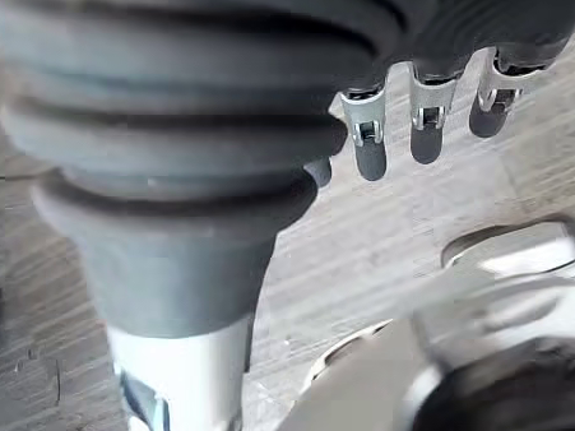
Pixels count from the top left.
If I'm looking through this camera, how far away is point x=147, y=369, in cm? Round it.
about 7 cm
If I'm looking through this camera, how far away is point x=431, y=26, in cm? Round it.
about 8 cm
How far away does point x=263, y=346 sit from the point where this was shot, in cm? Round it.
about 68 cm
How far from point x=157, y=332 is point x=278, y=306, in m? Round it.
about 0.62 m
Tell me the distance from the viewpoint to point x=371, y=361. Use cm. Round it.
about 13 cm
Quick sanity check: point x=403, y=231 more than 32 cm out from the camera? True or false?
true
